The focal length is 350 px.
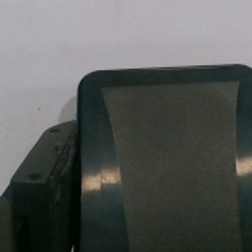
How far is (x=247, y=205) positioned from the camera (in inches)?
3.17

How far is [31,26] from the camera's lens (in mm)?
200

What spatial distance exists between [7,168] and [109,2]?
117 mm

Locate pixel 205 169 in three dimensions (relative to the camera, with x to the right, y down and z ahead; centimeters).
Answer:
(2.0, 1.1, 8.5)

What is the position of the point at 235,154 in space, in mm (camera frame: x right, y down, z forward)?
(28, 7, 87)

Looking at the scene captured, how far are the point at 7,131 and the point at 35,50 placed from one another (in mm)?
51

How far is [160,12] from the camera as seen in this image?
0.21 meters

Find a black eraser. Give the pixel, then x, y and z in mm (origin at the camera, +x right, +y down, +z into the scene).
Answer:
(171,149), at (12, 6, 88)

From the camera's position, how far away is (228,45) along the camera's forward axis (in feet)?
0.64

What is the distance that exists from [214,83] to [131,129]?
2.7 cm

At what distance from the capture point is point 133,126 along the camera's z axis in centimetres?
9.2

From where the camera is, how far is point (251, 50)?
19.4cm

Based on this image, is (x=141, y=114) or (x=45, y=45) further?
(x=45, y=45)

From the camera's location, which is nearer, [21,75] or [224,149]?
[224,149]

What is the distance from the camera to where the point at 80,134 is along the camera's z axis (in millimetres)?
93

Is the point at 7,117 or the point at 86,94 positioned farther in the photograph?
the point at 7,117

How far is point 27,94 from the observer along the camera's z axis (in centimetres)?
17.6

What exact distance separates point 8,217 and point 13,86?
123 mm
